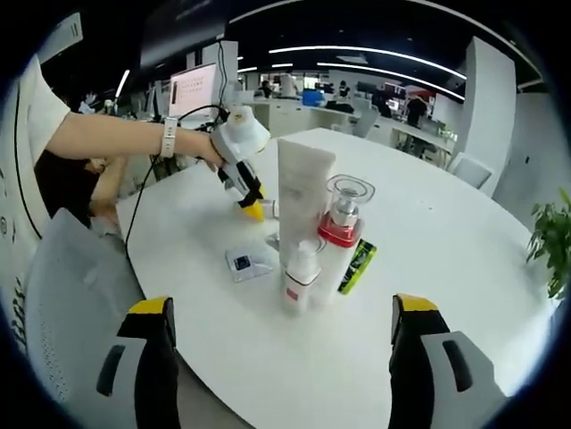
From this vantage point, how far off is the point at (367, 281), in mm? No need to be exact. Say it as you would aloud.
Two hundred fifty-nine millimetres
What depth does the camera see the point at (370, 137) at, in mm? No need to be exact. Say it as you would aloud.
One thousand nine hundred sixteen millimetres
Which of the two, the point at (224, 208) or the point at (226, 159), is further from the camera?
The point at (224, 208)
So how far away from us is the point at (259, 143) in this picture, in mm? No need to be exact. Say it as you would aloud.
Two hundred sixty-seven millimetres
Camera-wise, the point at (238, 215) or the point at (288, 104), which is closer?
The point at (238, 215)
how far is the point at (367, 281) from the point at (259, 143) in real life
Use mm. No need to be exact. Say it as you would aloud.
Two hundred sixty-six millimetres
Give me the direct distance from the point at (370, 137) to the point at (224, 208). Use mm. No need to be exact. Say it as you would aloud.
Two thousand one hundred ten millimetres
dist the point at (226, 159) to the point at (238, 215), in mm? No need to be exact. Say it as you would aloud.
One hundred forty-one millimetres
